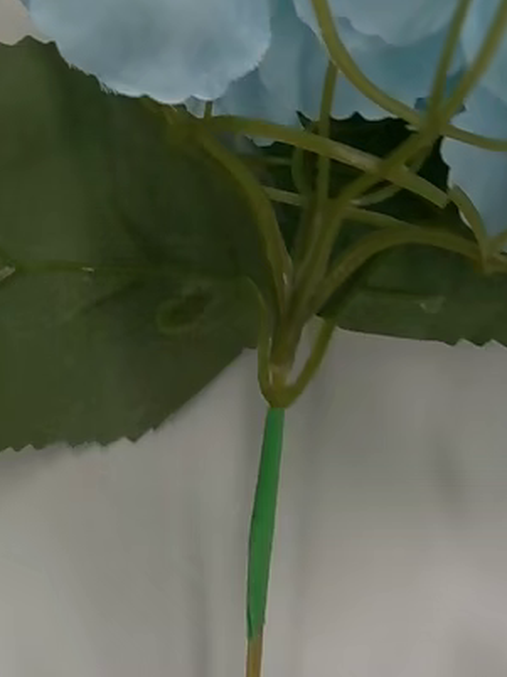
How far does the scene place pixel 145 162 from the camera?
0.141 m

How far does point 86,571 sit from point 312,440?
2.55 inches

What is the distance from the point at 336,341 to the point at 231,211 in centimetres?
3.5

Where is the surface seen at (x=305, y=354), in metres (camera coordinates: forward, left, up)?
(0.135, -0.011, -0.003)

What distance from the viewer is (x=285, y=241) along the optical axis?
117 mm

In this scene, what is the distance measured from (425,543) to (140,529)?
6.5cm

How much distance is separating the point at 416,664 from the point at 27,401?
0.332ft

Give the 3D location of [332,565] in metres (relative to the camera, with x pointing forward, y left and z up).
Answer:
(0.144, -0.017, -0.050)

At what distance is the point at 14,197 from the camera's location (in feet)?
0.443

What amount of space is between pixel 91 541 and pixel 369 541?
0.066 metres

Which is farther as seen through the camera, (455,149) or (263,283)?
(263,283)

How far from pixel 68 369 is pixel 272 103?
7.4 centimetres

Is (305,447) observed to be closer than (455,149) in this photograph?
No

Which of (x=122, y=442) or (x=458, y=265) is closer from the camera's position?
(x=458, y=265)

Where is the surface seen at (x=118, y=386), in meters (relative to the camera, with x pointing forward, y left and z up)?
(0.148, 0.030, -0.011)

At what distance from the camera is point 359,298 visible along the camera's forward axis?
0.400ft

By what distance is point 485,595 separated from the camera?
0.137m

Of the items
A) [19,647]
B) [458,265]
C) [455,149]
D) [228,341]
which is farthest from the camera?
[19,647]

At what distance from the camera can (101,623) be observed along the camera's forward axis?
159 millimetres

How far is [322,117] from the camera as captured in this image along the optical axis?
98 mm

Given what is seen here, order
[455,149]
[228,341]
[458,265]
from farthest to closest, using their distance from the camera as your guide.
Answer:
[228,341] > [458,265] > [455,149]

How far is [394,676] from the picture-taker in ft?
0.468

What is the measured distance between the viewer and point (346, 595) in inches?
5.67
